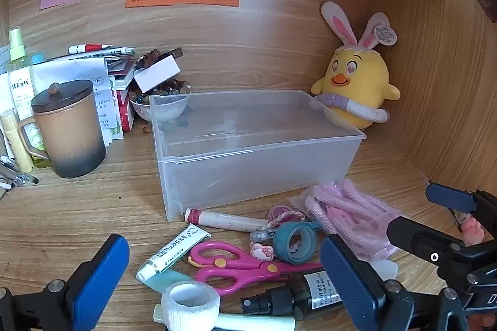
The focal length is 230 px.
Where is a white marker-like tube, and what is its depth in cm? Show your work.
Position in the image: (225, 220)
Endpoints: (184, 215), (265, 227)
Apparent size = sqrt((265 - 184)^2 + (227 - 215)^2) = 82 px
Actual size: about 8.2 cm
Distance from the camera = focal length * actual size / apparent size = 230 * 8.2 / 82 = 23.0 cm
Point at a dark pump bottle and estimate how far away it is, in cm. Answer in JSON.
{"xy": [301, 296], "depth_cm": 14.3}
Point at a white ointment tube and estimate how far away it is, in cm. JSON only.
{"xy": [173, 252], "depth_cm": 18.4}
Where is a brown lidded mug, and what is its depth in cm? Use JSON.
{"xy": [67, 128], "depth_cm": 23.2}
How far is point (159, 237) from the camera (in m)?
0.22
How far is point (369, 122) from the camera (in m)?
0.38
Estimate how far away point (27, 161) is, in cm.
26.3
